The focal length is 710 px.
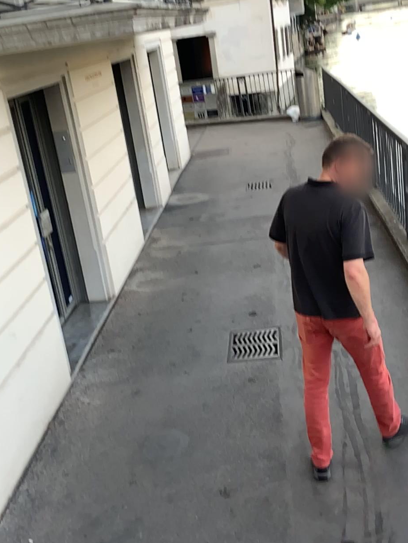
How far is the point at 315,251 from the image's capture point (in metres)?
3.40

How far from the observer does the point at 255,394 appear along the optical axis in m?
4.87

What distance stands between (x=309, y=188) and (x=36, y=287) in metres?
2.32

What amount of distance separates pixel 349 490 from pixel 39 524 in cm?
165

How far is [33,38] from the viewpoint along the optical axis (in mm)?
4379

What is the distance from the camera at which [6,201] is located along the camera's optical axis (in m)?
4.57

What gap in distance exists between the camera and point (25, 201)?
4.95 metres

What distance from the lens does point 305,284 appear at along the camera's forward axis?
352 cm

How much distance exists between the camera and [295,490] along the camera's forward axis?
3.80m

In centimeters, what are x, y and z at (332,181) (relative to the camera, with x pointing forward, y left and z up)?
(339, -62, 43)

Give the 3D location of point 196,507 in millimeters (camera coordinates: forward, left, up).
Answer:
(3797, 41, -1251)

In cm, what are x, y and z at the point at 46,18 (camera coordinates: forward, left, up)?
(429, 96, 154)

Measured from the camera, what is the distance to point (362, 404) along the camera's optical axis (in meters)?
4.26

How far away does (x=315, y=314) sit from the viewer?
355 centimetres
